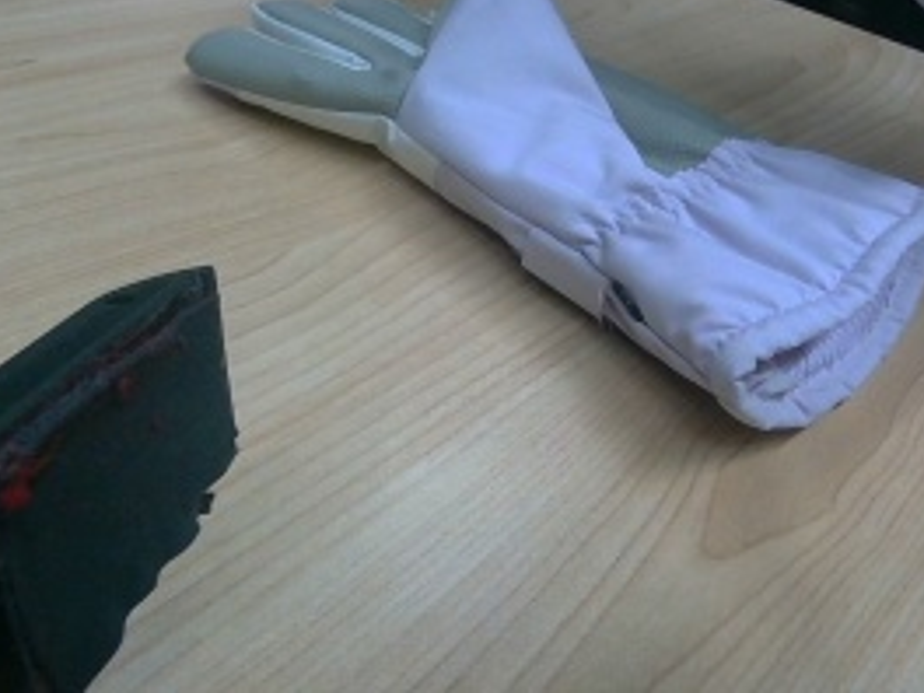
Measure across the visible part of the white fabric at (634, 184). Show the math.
Real span ≈ 15.3 cm
Endpoints: (424, 65), (898, 335)
Span in pixels = sqrt((898 - 424)^2 + (335 - 65)^2) = 546 px
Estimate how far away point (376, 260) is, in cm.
20.8
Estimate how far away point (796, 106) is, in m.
0.33
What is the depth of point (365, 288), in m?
0.20
